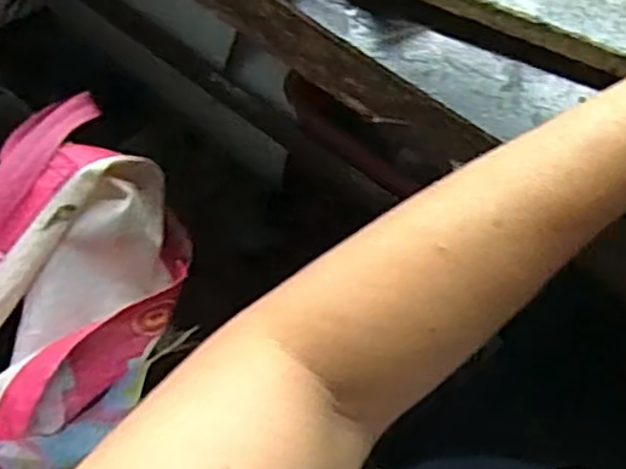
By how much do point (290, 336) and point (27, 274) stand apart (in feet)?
1.00

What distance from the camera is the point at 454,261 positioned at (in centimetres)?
27.0

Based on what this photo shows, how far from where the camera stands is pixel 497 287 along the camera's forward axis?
0.907 ft

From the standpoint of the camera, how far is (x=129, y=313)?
1.750ft

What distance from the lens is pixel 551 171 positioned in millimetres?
271

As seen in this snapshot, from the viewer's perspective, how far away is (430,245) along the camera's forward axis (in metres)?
0.27

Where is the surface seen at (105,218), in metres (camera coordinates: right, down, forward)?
(-0.138, -0.011, 0.532)

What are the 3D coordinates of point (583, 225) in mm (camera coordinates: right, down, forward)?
(116, -4, 277)

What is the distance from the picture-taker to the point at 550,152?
0.908ft

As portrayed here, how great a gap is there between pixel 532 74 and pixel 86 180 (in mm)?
314

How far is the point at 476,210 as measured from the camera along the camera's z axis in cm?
27.5

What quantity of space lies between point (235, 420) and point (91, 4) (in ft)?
3.64

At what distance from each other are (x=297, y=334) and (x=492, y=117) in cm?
15.6

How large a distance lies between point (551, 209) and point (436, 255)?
0.170ft

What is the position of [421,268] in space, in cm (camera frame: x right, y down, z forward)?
(4.4, 1.4, 27.1)

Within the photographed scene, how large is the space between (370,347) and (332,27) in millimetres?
196

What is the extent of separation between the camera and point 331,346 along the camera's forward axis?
0.27 meters

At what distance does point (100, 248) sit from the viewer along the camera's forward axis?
0.54 metres
